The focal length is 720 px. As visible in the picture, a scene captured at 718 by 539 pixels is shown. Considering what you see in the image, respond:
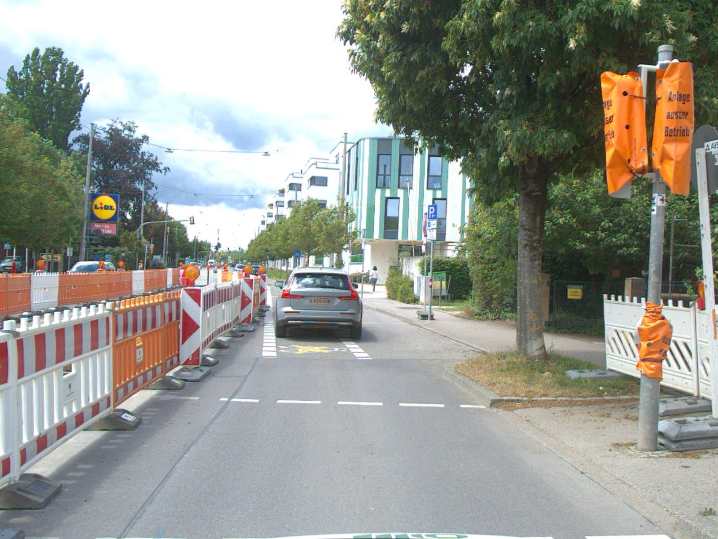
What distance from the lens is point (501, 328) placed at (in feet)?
62.4

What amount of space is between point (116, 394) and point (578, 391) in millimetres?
5203

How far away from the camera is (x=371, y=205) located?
58.3 meters

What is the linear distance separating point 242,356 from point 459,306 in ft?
53.9

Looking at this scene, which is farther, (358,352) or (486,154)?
(358,352)

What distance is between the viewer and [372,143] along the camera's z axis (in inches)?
2300

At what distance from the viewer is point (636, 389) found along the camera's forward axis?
8818mm

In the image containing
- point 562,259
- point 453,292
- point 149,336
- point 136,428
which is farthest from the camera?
point 453,292

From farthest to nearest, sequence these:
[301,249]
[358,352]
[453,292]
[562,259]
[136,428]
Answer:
[301,249]
[453,292]
[562,259]
[358,352]
[136,428]

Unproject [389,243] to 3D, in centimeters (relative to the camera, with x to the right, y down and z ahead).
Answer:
(264, -213, 6233)

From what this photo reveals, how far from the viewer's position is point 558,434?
684 centimetres

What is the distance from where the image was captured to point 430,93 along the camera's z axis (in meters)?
9.82

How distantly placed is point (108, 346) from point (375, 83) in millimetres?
4858

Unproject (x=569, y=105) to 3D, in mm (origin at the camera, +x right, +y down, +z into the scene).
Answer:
(2459, -1829, 8423)

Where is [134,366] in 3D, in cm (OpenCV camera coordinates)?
(-234, 96, 760)

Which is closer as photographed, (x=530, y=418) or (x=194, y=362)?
(x=530, y=418)

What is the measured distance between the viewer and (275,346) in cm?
1388

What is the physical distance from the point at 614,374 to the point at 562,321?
974 cm

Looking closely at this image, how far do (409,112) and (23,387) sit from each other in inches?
323

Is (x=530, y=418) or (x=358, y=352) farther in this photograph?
(x=358, y=352)

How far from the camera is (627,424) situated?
7.20 m

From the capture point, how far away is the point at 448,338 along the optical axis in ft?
53.0

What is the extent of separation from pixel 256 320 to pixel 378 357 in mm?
7805
